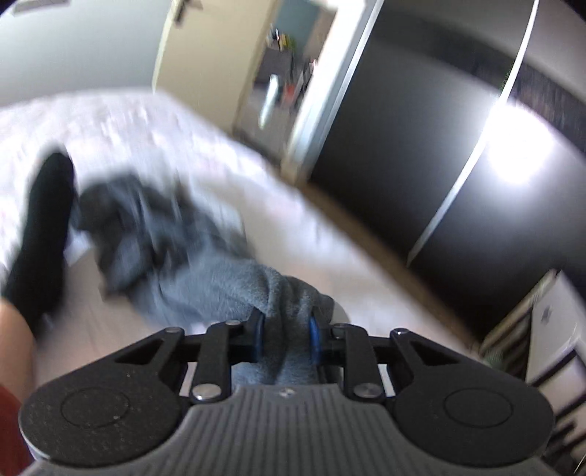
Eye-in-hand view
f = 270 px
Prompt: Under 30 cm from the camera, the spot at x=256, y=250?
Response: No

Prompt: distance from camera to the spot at x=452, y=193?
Response: 110.9 cm

Prompt: What is the depth separation between the spot at x=371, y=322 and the spot at x=407, y=75, the farther of the two?
Response: 74.0 cm

